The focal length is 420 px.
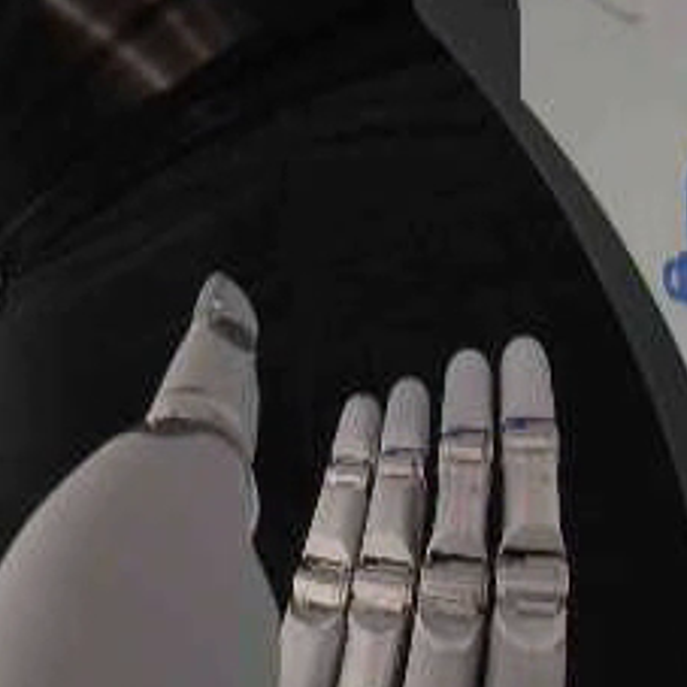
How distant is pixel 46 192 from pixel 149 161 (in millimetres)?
438

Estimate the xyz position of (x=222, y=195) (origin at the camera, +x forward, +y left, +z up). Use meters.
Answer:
(1.154, 0.329, 0.354)

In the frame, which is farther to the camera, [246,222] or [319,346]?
[246,222]

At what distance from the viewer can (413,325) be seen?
0.801 metres

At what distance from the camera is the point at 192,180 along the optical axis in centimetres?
124.6

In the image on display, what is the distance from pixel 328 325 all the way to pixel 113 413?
0.546 meters

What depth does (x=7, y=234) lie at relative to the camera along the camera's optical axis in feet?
4.516

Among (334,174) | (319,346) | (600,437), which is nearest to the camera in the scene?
(600,437)

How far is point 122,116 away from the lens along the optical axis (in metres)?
1.225

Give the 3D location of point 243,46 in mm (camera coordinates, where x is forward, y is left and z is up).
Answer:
(1173, 257, 744)

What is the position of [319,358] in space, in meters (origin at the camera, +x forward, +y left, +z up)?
(0.814, 0.047, -0.023)

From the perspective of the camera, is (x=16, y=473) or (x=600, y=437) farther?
(x=16, y=473)

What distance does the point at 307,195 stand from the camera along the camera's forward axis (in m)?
1.051

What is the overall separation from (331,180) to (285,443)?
578mm

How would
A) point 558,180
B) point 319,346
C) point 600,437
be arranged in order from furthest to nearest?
1. point 319,346
2. point 600,437
3. point 558,180

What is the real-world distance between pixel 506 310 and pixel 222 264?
644 millimetres

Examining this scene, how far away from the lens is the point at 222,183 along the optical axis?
1.187m

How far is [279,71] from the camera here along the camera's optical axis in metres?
1.232

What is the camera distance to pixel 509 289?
2.592 feet

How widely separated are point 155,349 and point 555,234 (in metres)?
0.921

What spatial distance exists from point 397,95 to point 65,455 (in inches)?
47.76

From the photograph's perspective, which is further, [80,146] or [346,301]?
[80,146]

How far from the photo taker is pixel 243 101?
1273mm
